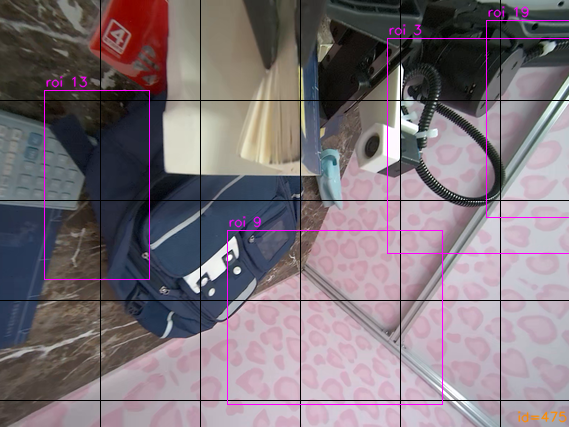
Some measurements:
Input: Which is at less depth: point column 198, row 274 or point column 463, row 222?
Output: point column 198, row 274
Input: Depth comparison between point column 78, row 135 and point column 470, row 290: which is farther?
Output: point column 470, row 290
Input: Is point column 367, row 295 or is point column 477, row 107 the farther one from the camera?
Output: point column 367, row 295
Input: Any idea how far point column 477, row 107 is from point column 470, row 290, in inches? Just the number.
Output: 26.4
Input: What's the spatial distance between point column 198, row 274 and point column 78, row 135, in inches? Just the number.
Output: 10.2
